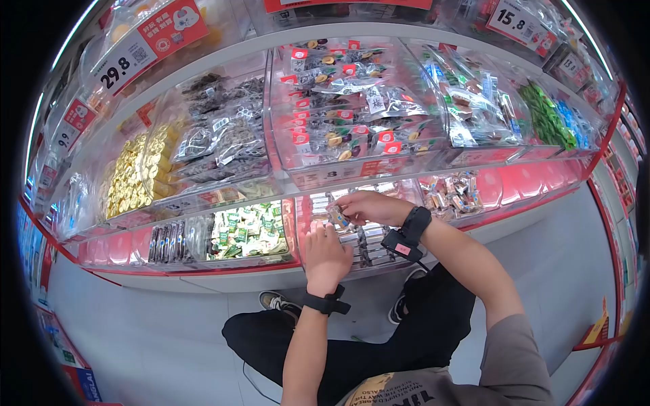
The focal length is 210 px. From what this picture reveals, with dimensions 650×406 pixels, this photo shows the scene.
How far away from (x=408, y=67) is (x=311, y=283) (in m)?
0.445

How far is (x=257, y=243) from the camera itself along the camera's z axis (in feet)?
1.571

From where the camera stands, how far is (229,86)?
366 millimetres

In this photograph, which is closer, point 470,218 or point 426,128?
point 426,128

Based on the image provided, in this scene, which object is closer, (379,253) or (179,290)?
(379,253)

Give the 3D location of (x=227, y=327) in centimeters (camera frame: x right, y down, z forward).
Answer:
(-25.4, 28.4, 38.1)

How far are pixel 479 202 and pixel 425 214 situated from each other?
1.003 ft

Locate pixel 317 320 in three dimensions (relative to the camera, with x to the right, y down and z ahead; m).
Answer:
(-0.029, 0.186, 0.306)

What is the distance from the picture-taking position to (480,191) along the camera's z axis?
493mm

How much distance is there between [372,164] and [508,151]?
0.312 metres

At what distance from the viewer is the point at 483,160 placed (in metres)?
0.331

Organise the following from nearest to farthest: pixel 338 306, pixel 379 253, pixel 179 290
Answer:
pixel 338 306
pixel 379 253
pixel 179 290

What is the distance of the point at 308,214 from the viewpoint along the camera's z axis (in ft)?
1.690

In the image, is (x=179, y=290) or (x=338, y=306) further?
(x=179, y=290)

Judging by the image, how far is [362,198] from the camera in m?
0.354

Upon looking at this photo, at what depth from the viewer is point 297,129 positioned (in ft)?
0.979

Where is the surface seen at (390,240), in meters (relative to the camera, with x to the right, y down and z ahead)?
(0.091, 0.056, 0.331)

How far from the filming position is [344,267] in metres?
0.353

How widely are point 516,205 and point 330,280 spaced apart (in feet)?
1.860

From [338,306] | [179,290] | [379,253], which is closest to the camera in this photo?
[338,306]

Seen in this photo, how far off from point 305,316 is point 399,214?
9.14 inches

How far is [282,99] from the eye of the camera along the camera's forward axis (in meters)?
0.332

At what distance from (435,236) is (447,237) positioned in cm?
2.0
